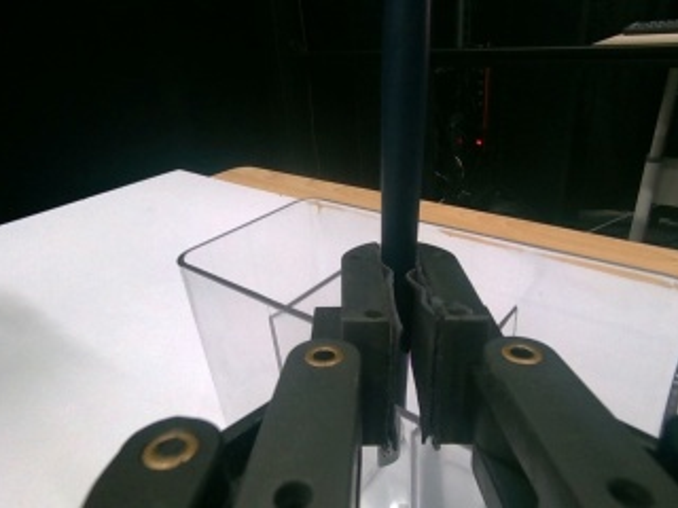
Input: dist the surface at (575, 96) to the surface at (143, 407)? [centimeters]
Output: Somewhere around 164 cm.
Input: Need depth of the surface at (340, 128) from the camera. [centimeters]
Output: About 157 cm.
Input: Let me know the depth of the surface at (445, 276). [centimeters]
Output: I'd estimate 9 cm.
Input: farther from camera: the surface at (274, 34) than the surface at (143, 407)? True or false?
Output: True.
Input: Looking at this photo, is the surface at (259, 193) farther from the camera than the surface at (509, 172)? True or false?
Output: False.
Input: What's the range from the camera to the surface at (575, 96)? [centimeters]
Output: Maybe 148 cm.
